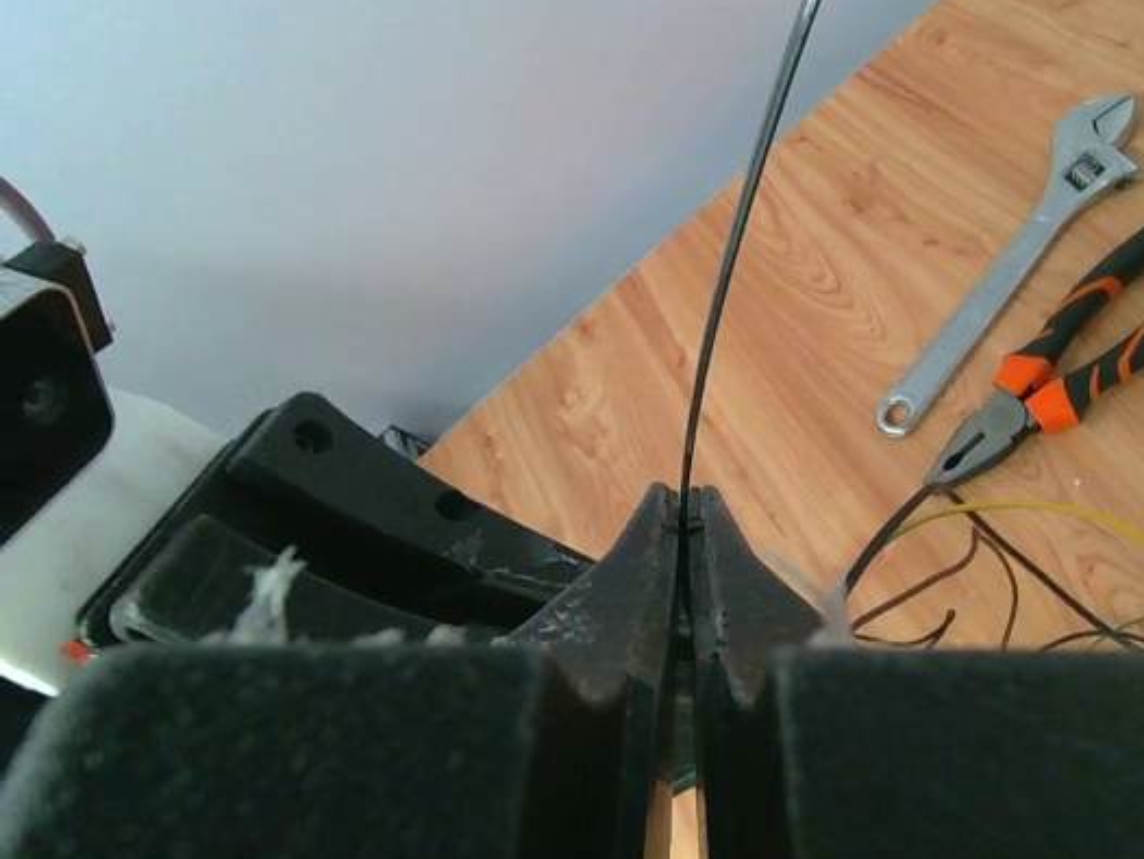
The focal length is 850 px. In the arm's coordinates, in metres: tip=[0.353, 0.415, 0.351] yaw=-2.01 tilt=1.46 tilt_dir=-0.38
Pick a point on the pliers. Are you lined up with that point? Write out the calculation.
Pliers: at (1031, 399)
Spot straight below the gripper: (1035, 768)
Offset right in the image ≈ 0.040 m
Offset up in the image ≈ 0.174 m
Image right, in the arm's axes = (cos(yaw), sin(yaw)) = (cos(-2.01), sin(-2.01)) = (-0.425, -0.905)
Image up, in the arm's axes = (-sin(yaw), cos(yaw)) = (0.905, -0.425)
Move = offset right · image right + offset up · image up = 0.040 · (-0.425, -0.905) + 0.174 · (0.905, -0.425) = (0.140, -0.110) m
Goal = tip + move = (0.353, 0.415) + (0.140, -0.110) = (0.493, 0.305) m
Distance to move = √(0.140² + (-0.110)²) = 0.178 m
Lined up (within 0.02 m)? 0.178 ≥ 0.02, so no
